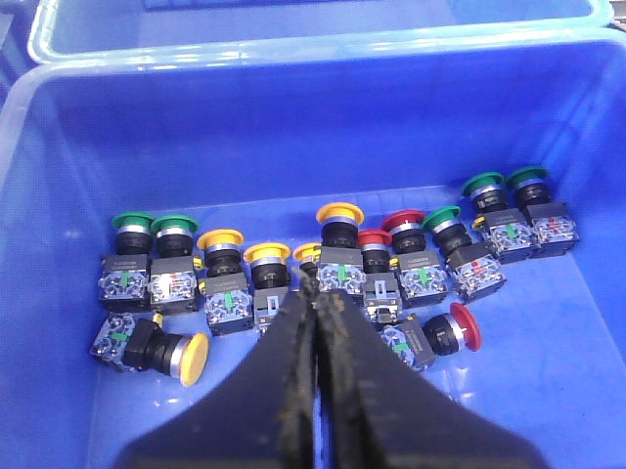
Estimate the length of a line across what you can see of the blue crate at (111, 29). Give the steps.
Physical span ≈ 34.9 cm
Opposite edges: (33, 32), (528, 32)
Span in the image = 528 - 33 = 495 px
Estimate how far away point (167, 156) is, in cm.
37.9
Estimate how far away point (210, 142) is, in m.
0.373
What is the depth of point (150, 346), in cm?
34.5
